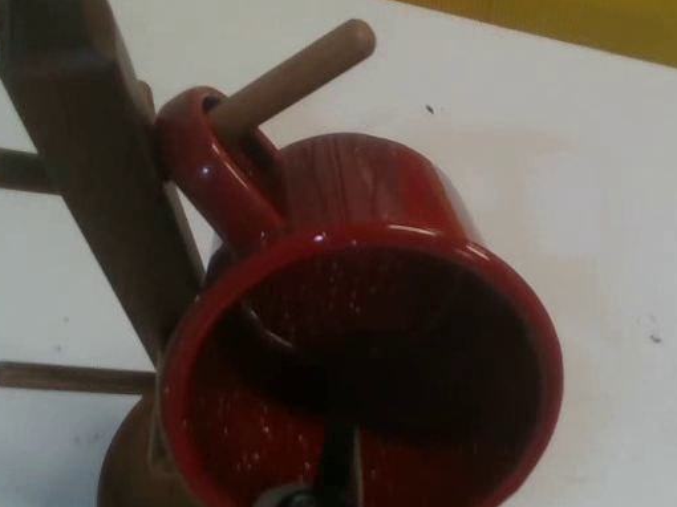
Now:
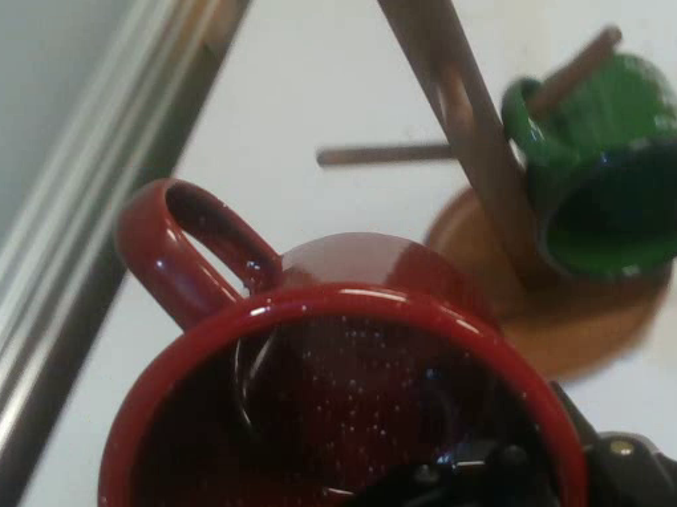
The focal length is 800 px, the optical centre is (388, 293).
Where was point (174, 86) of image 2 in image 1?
out of view
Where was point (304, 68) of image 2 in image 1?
hidden
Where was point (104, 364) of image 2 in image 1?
out of view
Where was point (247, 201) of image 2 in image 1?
out of view
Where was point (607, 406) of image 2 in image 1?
out of view
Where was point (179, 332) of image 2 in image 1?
out of view
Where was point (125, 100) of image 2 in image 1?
out of view
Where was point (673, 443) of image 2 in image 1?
out of view
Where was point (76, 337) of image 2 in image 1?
out of view
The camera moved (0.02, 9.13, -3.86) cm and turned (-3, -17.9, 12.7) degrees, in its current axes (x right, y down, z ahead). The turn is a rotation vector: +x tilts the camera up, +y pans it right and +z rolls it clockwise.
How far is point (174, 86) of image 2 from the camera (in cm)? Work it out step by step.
In image 1: out of view, so can't triangulate
Estimated depth ~ 74.8 cm
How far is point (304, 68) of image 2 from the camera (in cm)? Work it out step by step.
In image 1: hidden, so can't triangulate
Estimated depth ~ 63.7 cm
